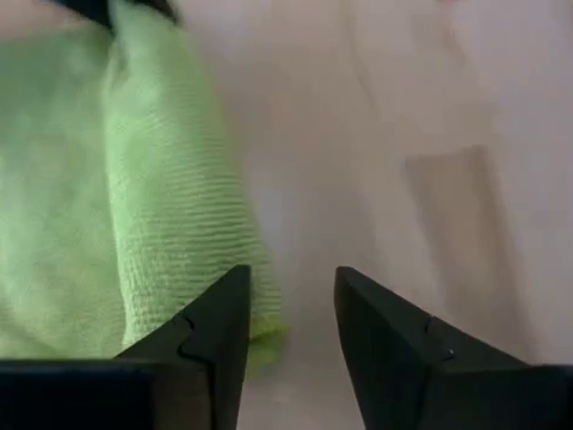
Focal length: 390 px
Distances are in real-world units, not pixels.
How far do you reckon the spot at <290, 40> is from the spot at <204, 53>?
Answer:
In the real scene, the spot at <290, 40> and the spot at <204, 53> are separated by 37 mm, point to point.
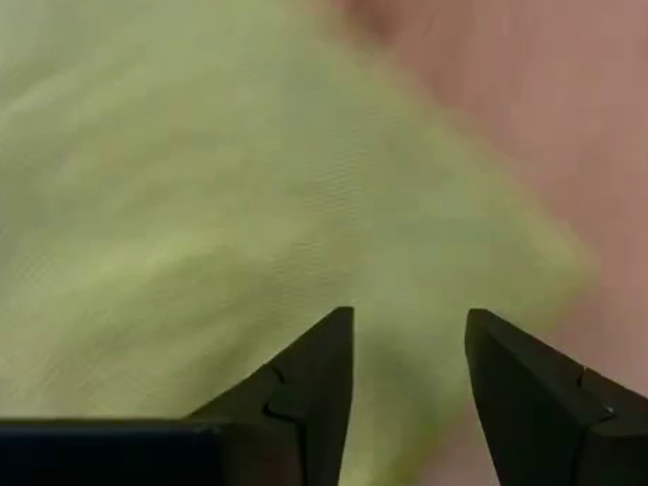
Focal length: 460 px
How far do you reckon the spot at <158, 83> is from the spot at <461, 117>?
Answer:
In the real scene, the spot at <158, 83> and the spot at <461, 117> are separated by 81 mm, point to point.
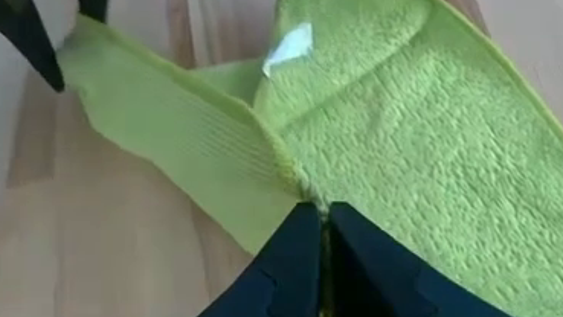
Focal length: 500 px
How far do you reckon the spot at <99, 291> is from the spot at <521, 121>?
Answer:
In the real scene, the spot at <99, 291> and the spot at <521, 121> are separated by 239 mm, point to point.
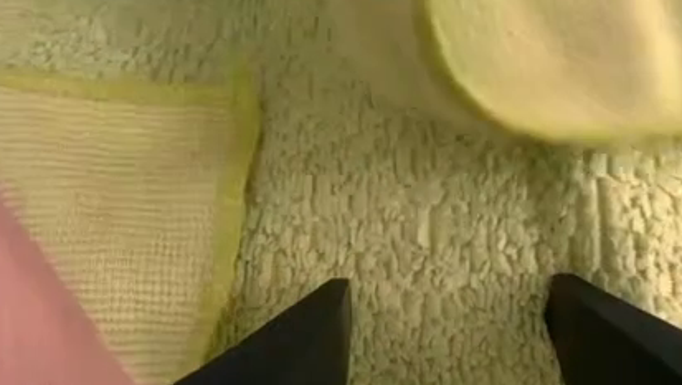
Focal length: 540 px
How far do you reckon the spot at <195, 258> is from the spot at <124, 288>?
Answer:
In the real scene, the spot at <195, 258> and the spot at <124, 288> are separated by 16 mm, point to point.
